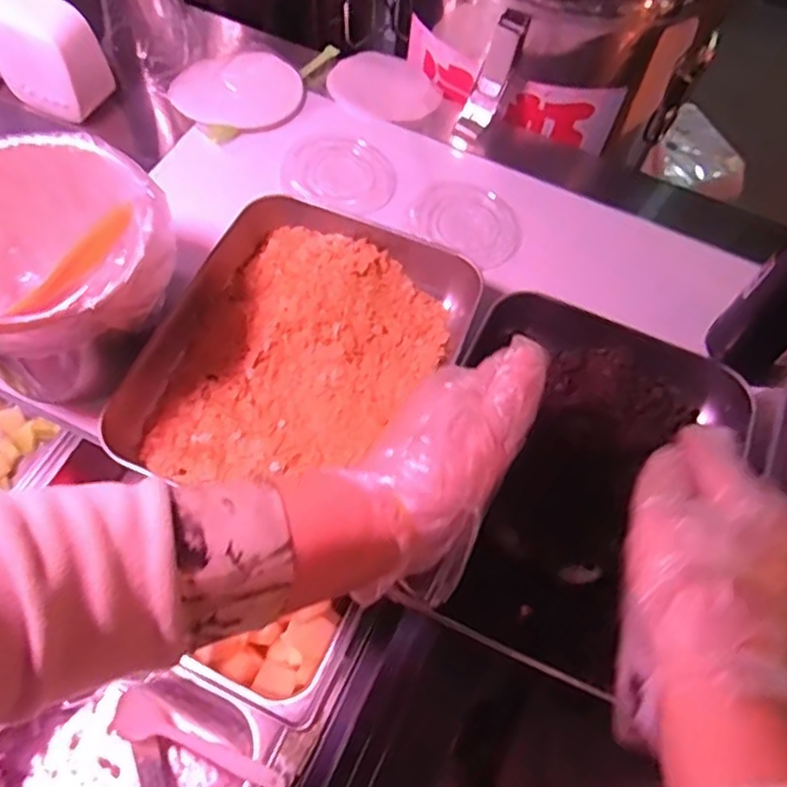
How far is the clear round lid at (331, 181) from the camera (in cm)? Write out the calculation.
Edge pixels: (280, 177), (396, 177)
Real size ≈ 10.3 cm
Size in the image = 396 - 280 = 116 px
Focal length ≈ 680 px
Distance = focal length * real size / size in the image = 680 * 10.3 / 116 = 60.4 cm
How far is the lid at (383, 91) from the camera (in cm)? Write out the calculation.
Edge pixels: (329, 71), (439, 105)
Real size ≈ 11.5 cm
Size in the image = sqrt((439 - 329)^2 + (105 - 71)^2) = 115 px
Distance = focal length * real size / size in the image = 680 * 11.5 / 115 = 68.0 cm
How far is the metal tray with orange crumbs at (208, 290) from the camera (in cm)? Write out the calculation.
Edge pixels: (101, 412), (482, 277)
Real size ≈ 29.5 cm
Size in the image = sqrt((482 - 101)^2 + (412 - 277)^2) = 404 px
Distance = focal length * real size / size in the image = 680 * 29.5 / 404 = 49.7 cm
